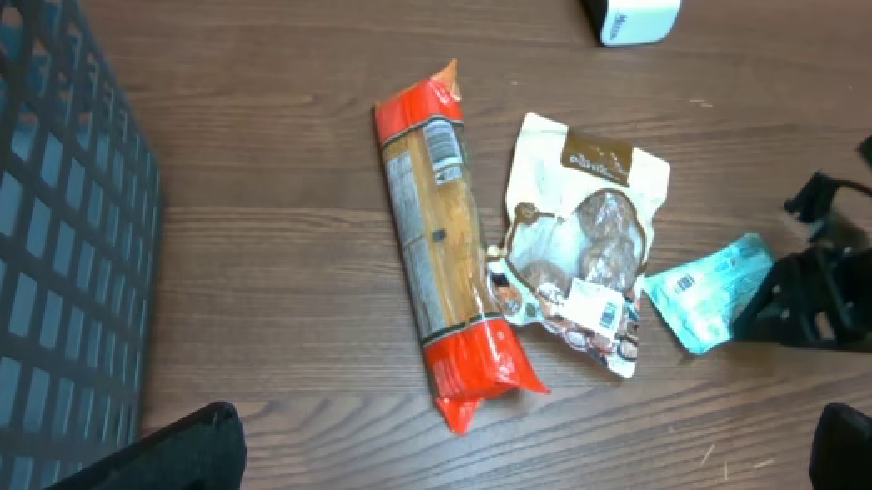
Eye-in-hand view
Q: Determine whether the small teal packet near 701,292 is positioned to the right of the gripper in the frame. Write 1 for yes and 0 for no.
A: 1
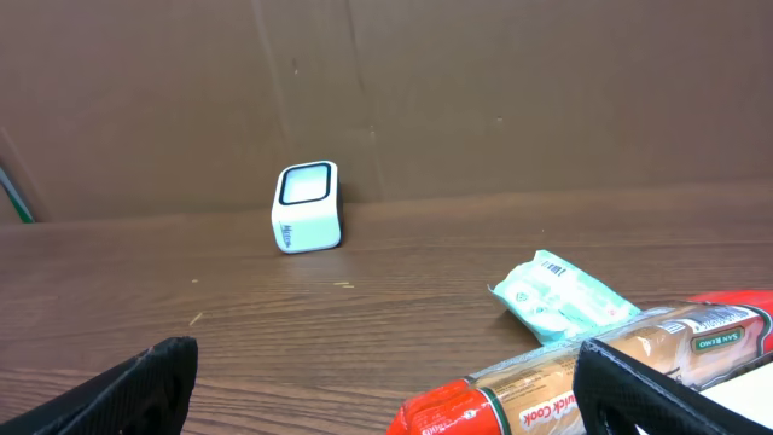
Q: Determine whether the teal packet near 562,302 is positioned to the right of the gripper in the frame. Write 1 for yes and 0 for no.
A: 1
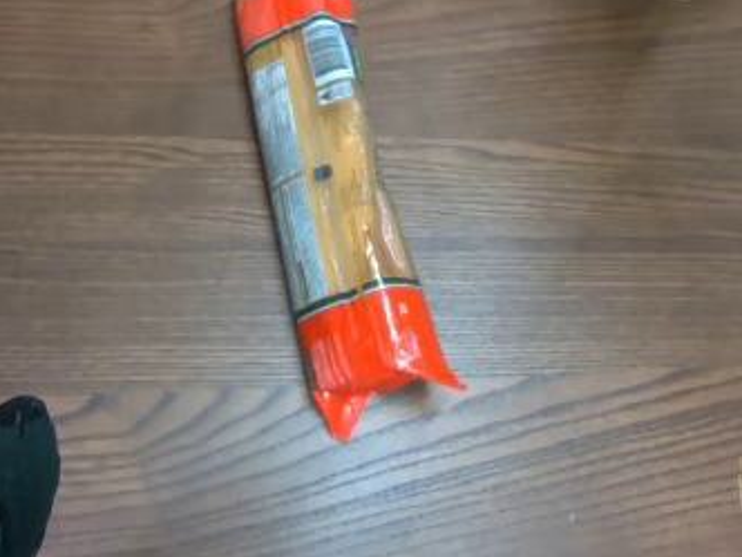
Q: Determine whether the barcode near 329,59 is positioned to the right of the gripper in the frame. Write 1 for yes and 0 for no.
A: 0
